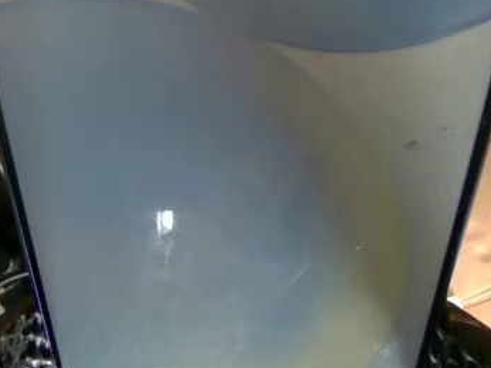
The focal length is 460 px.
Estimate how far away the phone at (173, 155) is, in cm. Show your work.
True size ≈ 7.5 cm
Opposite edges: (4, 155), (486, 155)
Size in the image = 486 - 4 = 482 px
Distance = focal length · true size / size in the image = 460 · 7.5 / 482 = 7.2 cm
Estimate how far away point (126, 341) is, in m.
0.088
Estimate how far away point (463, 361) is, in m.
0.078
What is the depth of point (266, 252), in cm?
7.9
